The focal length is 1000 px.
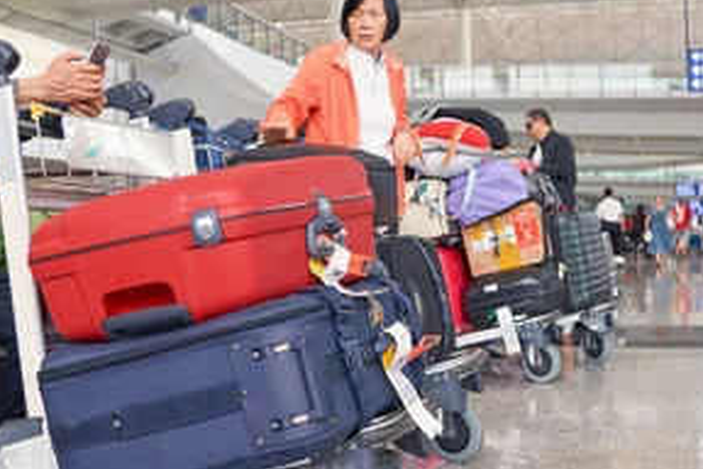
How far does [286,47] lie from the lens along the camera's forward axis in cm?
2725

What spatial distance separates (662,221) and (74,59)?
29.3 meters

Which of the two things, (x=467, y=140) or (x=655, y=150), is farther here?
(x=655, y=150)

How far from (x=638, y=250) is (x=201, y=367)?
39007 mm

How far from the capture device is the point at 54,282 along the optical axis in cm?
227

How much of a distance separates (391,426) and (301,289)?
38cm

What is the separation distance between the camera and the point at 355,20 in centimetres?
361

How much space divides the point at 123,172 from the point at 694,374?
3760 mm

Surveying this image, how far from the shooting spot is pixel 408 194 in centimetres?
419

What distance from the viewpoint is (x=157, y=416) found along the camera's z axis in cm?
209

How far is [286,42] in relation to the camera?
27281mm

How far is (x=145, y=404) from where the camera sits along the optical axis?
209cm

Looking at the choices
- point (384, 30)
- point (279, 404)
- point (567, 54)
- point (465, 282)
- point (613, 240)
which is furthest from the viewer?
point (567, 54)

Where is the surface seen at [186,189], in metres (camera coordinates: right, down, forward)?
(-0.34, -0.09, 2.04)

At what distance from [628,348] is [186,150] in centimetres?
462

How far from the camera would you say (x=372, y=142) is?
12.0 feet

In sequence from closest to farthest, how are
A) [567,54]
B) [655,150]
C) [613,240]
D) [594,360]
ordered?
[594,360] → [613,240] → [655,150] → [567,54]

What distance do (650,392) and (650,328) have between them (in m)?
3.51

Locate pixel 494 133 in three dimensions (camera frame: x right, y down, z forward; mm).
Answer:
(604, -427, 4195)

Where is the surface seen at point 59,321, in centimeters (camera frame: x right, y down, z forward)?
(-66, 20, 229)

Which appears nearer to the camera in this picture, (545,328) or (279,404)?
(279,404)

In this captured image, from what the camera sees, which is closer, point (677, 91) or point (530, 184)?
point (530, 184)

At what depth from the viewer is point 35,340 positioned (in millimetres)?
2320
